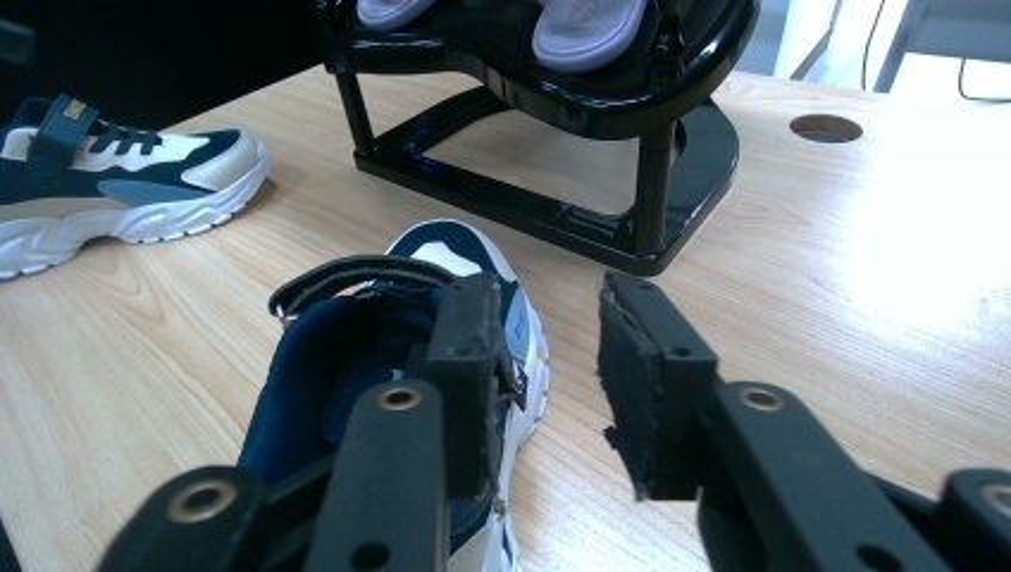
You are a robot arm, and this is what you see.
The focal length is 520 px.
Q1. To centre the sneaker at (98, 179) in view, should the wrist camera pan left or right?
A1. left

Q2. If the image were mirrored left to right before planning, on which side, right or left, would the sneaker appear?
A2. right

